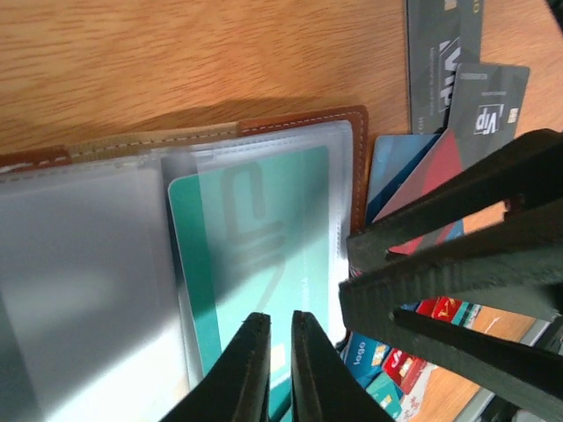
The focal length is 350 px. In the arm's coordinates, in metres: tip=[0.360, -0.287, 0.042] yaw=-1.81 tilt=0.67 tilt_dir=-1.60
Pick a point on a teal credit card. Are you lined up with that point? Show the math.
Teal credit card: pixel (251, 220)
Spot straight below the gripper: (247, 301)
Gap right in the image: about 0.002 m
Gap up in the image: about 0.027 m
Image right, in the arm's axes = (cos(yaw), sin(yaw)) = (cos(-1.81), sin(-1.81)) = (-0.237, -0.972)
Image up, in the arm's axes = (-sin(yaw), cos(yaw)) = (0.972, -0.237)
Move = gap right * image right + gap up * image up = 0.002 * (-0.237, -0.972) + 0.027 * (0.972, -0.237) = (0.026, -0.008) m
Target = tip + move = (0.360, -0.287) + (0.026, -0.008) = (0.386, -0.295) m
Length of the move = sqrt(0.026^2 + (-0.008)^2) = 0.027 m
Lined up (within 0.02 m)? 0.027 >= 0.02, so no
